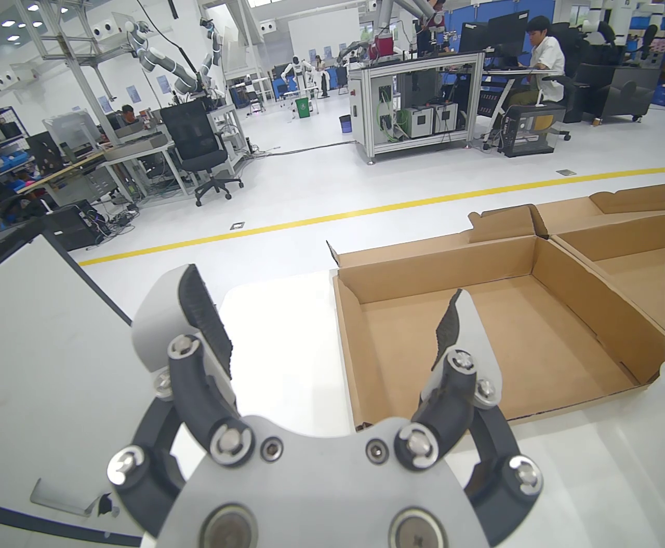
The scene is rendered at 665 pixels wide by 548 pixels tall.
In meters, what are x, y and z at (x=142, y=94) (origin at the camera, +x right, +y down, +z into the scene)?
(-3.021, -3.043, 3.861)

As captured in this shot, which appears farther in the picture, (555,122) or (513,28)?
(555,122)

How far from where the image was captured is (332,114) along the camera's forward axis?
5.125 m

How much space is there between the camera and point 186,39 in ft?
11.693

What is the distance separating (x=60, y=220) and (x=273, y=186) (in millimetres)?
2455

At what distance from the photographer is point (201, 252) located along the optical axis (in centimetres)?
217.6

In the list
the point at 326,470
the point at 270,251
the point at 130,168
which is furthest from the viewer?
the point at 130,168

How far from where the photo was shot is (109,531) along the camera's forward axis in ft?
1.193

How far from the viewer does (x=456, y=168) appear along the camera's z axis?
2.519 meters

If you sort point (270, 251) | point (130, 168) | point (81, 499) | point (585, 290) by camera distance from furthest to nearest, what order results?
point (130, 168), point (270, 251), point (81, 499), point (585, 290)

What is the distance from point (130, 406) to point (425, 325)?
0.612 metres

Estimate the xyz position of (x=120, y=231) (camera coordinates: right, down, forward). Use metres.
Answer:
(-2.480, -0.561, 2.918)

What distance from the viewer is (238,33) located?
473.5cm

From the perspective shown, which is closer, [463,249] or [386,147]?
[463,249]

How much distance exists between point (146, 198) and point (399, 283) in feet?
14.634

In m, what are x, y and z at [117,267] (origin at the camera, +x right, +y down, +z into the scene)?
(-1.961, -0.096, 2.268)

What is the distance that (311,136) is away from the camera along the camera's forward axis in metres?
4.342

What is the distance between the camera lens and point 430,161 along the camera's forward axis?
2.750 meters

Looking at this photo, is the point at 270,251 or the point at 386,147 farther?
the point at 386,147

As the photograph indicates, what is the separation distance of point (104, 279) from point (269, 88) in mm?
6109

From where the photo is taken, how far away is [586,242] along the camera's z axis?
14.29 inches

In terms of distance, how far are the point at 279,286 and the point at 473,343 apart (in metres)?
0.418

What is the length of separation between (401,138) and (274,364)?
11.195 feet
